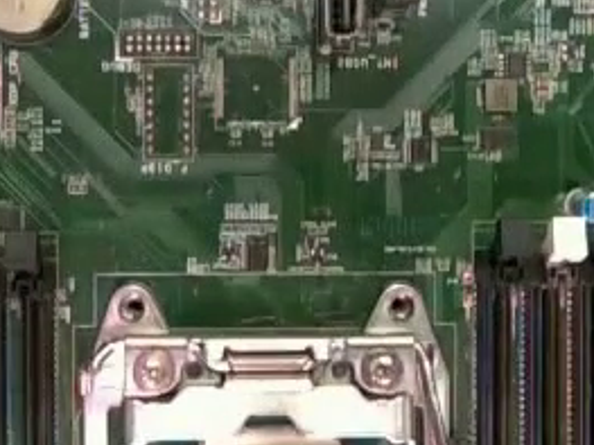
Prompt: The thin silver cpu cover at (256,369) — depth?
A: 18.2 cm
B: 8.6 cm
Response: A: 18.2 cm

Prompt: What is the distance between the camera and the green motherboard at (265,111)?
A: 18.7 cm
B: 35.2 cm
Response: A: 18.7 cm

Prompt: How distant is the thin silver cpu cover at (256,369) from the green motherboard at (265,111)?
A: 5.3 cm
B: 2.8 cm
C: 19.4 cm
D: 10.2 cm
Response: A: 5.3 cm

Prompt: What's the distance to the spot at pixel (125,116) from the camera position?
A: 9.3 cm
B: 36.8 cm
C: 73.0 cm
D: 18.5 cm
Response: D: 18.5 cm

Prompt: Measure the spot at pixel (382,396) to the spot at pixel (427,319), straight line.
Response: 1.9 cm

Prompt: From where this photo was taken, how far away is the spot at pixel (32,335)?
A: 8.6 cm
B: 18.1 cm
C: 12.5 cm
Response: B: 18.1 cm

